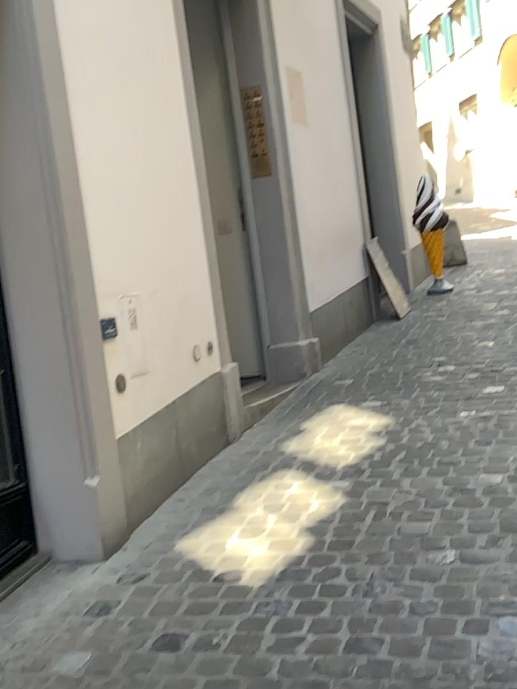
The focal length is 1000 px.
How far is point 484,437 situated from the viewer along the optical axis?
161 inches

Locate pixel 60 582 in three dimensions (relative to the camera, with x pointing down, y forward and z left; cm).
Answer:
(75, 323, 62)

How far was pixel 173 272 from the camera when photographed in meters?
4.20

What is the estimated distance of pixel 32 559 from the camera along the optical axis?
3.45 meters

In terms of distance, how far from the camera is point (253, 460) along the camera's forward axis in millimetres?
4225

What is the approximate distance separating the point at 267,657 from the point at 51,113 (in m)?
1.89

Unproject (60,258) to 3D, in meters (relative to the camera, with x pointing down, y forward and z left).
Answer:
(-0.29, 3.38, 0.66)

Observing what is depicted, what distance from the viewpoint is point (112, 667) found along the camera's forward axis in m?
2.65

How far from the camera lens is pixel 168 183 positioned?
13.7 ft

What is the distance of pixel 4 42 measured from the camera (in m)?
3.34

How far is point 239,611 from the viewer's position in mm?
2853

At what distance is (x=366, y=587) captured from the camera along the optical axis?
287 centimetres

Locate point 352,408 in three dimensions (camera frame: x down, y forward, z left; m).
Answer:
(0.31, 4.85, -0.45)
